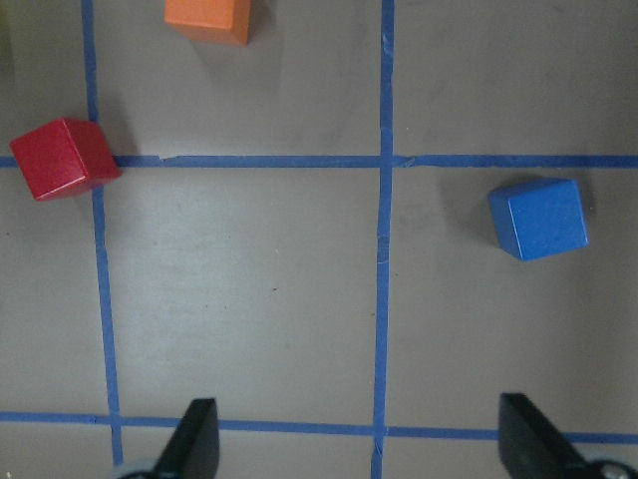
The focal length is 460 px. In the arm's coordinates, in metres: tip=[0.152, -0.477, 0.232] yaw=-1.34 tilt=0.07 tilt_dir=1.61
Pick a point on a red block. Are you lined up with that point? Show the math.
Red block: pixel (65, 159)
Where the gripper would land: (353, 278)
Offset right in the picture ≈ -0.214 m
Offset up in the picture ≈ 0.105 m
Picture right, in the arm's axes = (cos(yaw), sin(yaw)) = (cos(-1.34), sin(-1.34)) = (0.229, -0.973)
Picture up, in the arm's axes = (-sin(yaw), cos(yaw)) = (0.973, 0.229)
Move = offset right · picture right + offset up · picture up = -0.214 · (0.229, -0.973) + 0.105 · (0.973, 0.229) = (0.053, 0.232) m
Target = tip + move = (0.152, -0.477) + (0.053, 0.232) = (0.205, -0.245) m
Length of the move = √(0.053² + 0.232²) = 0.238 m
Lined up (within 0.02 m)? 0.238 ≥ 0.02, so no
